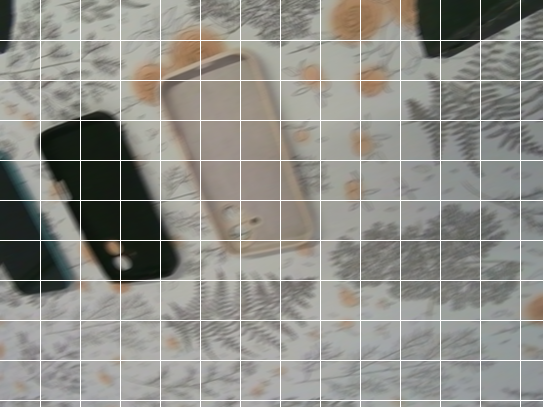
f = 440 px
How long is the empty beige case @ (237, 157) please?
156 millimeters.
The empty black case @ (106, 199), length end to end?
152 millimeters.
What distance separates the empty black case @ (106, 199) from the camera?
368 millimeters.
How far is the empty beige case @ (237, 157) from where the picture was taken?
324 millimeters.
